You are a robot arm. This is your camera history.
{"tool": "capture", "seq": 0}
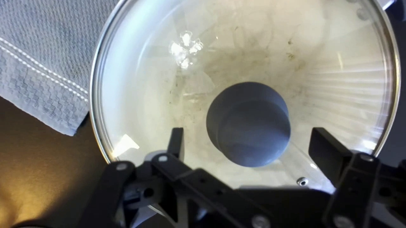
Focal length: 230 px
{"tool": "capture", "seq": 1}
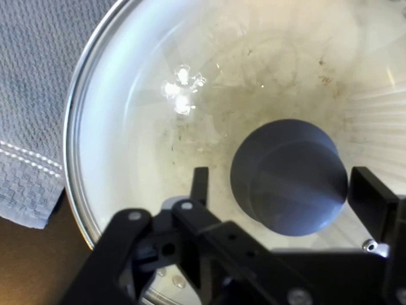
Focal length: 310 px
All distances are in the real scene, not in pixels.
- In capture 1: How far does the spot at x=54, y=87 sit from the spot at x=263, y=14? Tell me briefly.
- That's roughly 17.9 cm.
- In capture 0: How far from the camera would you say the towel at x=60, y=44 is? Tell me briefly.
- Roughly 25.8 cm from the viewpoint.
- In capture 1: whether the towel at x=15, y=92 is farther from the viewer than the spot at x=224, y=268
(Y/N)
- Y
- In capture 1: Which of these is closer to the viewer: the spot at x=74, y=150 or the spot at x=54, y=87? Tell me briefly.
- The spot at x=74, y=150 is closest.
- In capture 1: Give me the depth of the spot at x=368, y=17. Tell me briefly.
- Roughly 23.6 cm from the viewpoint.
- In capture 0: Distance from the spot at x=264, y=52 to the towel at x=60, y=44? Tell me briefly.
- About 22.8 cm apart.
